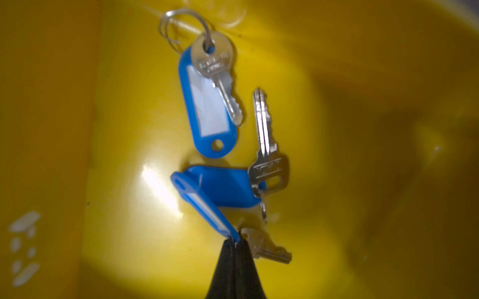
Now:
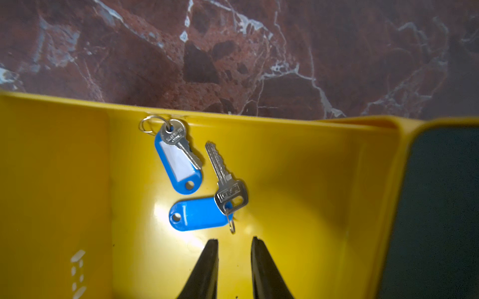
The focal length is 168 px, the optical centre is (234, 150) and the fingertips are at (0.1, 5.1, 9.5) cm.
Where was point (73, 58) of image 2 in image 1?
out of view
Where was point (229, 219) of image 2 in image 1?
[258, 202]
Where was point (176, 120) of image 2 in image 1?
[222, 36]
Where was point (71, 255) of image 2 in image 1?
[13, 219]
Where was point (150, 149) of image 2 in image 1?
[166, 70]
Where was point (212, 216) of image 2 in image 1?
[238, 194]
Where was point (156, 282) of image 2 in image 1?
[142, 258]
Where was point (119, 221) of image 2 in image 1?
[100, 172]
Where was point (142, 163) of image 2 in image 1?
[148, 91]
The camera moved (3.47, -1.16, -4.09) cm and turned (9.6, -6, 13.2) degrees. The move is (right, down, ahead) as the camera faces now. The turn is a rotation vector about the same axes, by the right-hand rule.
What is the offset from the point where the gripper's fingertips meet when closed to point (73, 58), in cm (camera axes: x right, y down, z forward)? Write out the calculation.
Same point in image 1: out of view, so can't triangulate
Depth ~ 11.3 cm
Right of the camera ~ -10.8 cm
Down from the camera ~ -5.8 cm
From the fingertips = (right, down, depth) - fingertips = (-10.8, -5.8, 11.3) - (0.1, 5.1, 9.5) = (-10.9, -10.9, 1.8) cm
Would closing now pinch that exact spot? no
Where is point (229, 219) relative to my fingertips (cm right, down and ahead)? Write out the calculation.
Same point in image 1: (258, 202)
Lens distortion: small
Without the rotation = (258, 202) rotated by (-9.6, 6, -13.2) degrees = (294, 227)
Shift in x = 294 - 229 = 65 px
Pixels from centre = 294 - 234 = 60 px
Depth = (focal length * move right - pixels from centre * move ahead) / shift = (168 * 3.47 - 60 * (-4.09)) / 65 = (582.96 - (-245.4)) / 65 = 828.36 / 65 = 12.7 cm
Right of the camera ~ -0.3 cm
Down from the camera ~ 4.9 cm
From the fingertips = (right, down, depth) - fingertips = (-0.3, 4.9, 12.7) - (0.1, 5.1, 9.5) = (-0.4, -0.2, 3.2) cm
Would closing now pinch that exact spot? no
